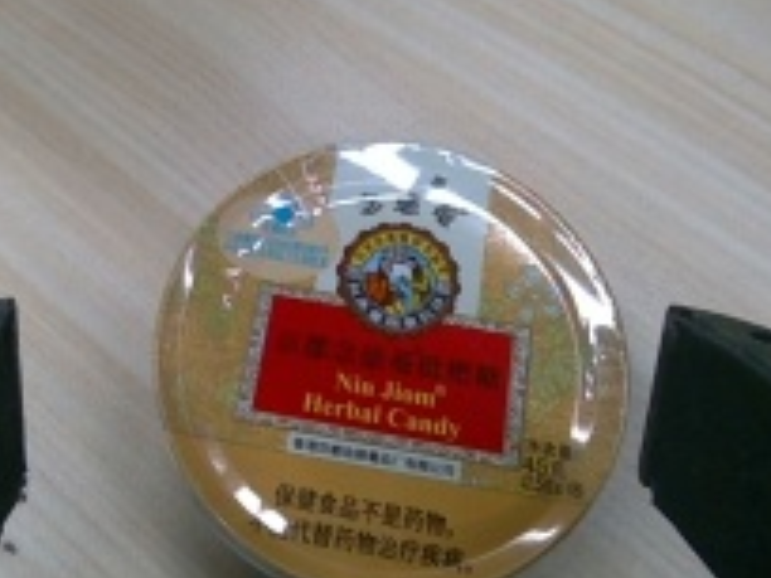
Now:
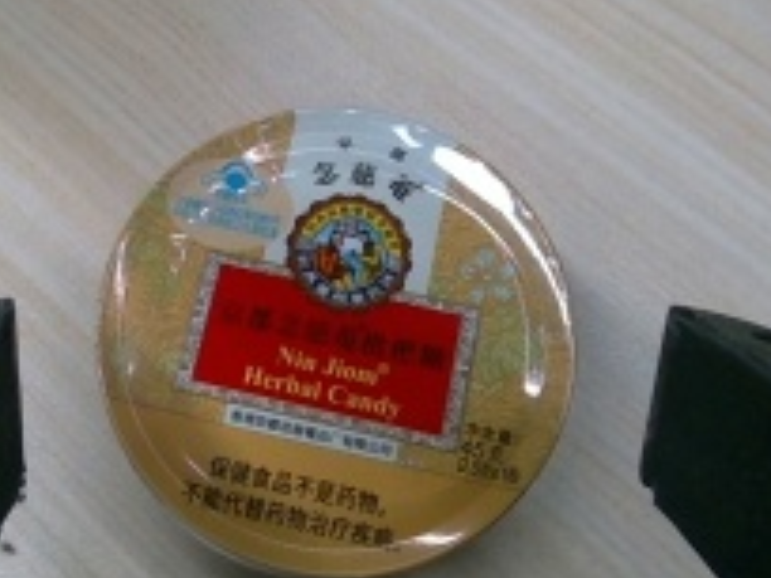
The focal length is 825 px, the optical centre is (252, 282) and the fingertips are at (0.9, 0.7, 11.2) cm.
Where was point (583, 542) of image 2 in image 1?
[643, 560]
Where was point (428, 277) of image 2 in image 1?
[478, 299]
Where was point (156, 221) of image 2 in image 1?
[208, 256]
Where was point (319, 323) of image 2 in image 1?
[374, 348]
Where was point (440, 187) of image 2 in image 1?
[483, 212]
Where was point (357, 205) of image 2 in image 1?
[403, 233]
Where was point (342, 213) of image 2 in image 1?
[389, 241]
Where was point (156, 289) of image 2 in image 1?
[212, 322]
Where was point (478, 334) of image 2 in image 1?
[530, 352]
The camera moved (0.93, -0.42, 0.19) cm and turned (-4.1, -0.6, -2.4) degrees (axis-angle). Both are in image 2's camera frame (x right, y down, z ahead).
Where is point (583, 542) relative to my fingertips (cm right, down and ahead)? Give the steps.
In image 1: (643, 560)
Lens distortion: small
Corrected for the turn = (643, 560) rotated by (4.1, 0.6, 2.4) degrees = (634, 513)
Parallax in x = 634 - 583 = 51 px
Pixels from centre = 634 - 252 = 382 px
Depth = (focal length · move right - pixels from centre · move ahead) / parallax = (825 · 0.93 - 382 · 0.19) / 51 = (767.25 - 72.58) / 51 = 694.67 / 51 = 13.6 cm
Right of the camera = (x - centre x) · depth / focal length = (583 - 252) · 13.6 / 825 = 5.5 cm
Down from the camera = (y - centre y) · depth / focal length = (542 - 282) · 13.6 / 825 = 4.3 cm
Offset = (right, down, depth) - fingertips = (5.5, 4.3, 13.6) - (0.9, 0.7, 11.2) = (4.6, 3.6, 2.4) cm
Is that point where the fingertips would close? no
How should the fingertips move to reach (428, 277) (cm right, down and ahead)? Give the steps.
In image 1: (478, 299)
Lens distortion: small
Corrected for the turn = (478, 299) rotated by (4.1, 0.6, 2.4) degrees = (488, 250)
Parallax in x = 488 - 428 = 60 px
Pixels from centre = 488 - 252 = 236 px
Depth = (focal length · move right - pixels from centre · move ahead) / parallax = (825 · 0.93 - 236 · 0.19) / 60 = (767.25 - 44.84) / 60 = 722.41 / 60 = 12.0 cm
Right of the camera = (x - centre x) · depth / focal length = (428 - 252) · 12.0 / 825 = 2.6 cm
Down from the camera = (y - centre y) · depth / focal length = (277 - 282) · 12.0 / 825 = -0.1 cm
Offset = (right, down, depth) - fingertips = (2.6, -0.1, 12.0) - (0.9, 0.7, 11.2) = (1.7, -0.8, 0.8) cm
Is that point where the fingertips would close? maybe
